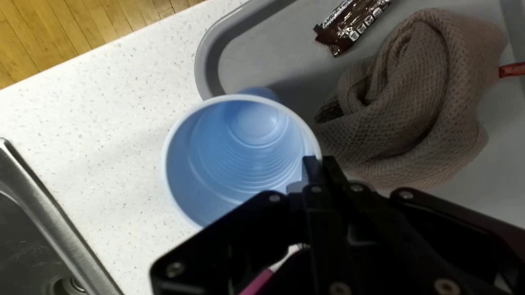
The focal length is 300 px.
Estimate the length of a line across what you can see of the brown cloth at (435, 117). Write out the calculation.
Actual size ≈ 12.3 cm
Edges: (377, 52), (473, 159)
Size in the image = √((473 − 377)² + (159 − 52)²) = 144 px
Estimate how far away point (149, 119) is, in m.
0.322
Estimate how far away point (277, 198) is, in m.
0.119
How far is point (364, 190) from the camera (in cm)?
12.5
